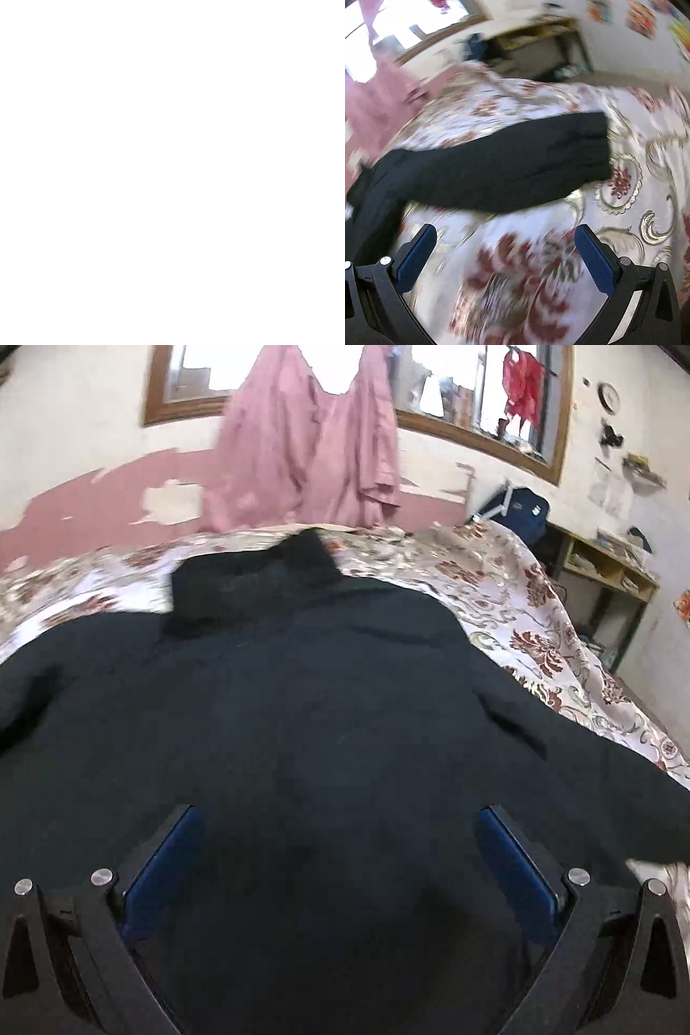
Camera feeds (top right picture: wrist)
Prompt: Find the real distance, not the image one, between point (623, 225) and the floral bedspread located at (635, 186). Answer in a sentence.
Response: Taking depth into account, point (623, 225) and the floral bedspread located at (635, 186) are 5.2 cm apart.

Prompt: Find the distance between point (624, 139) and point (600, 245). Answer in a sentence.
Response: The distance from point (624, 139) to point (600, 245) is 18.4 cm.

Prompt: Estimate the camera's range to the floral bedspread located at (635, 186). Answer in a sentence.
Response: The estimated depth of the floral bedspread located at (635, 186) from the camera is 15.3 cm.

